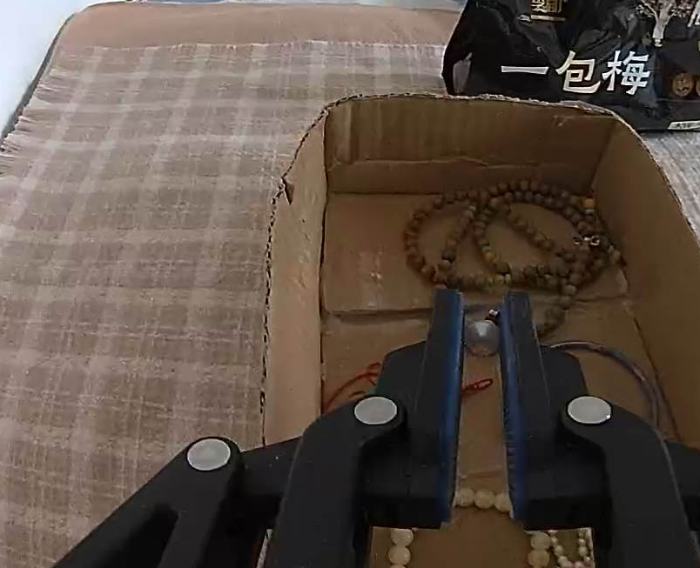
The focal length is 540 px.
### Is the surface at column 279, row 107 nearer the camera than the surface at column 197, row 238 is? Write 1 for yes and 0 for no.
0

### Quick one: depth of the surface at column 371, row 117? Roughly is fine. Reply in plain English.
The depth of the surface at column 371, row 117 is 26 cm.

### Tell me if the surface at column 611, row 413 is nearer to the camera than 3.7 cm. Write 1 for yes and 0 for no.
0

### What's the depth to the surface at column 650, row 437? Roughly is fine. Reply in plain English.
In this image, the depth of the surface at column 650, row 437 is roughly 7 cm.

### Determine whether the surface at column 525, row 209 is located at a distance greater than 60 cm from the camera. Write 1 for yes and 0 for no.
0

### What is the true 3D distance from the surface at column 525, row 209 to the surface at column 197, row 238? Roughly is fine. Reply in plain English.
A straight line from the surface at column 525, row 209 to the surface at column 197, row 238 would be 18 cm long.

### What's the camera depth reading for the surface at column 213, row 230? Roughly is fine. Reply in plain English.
The surface at column 213, row 230 sits 29 cm from the camera.

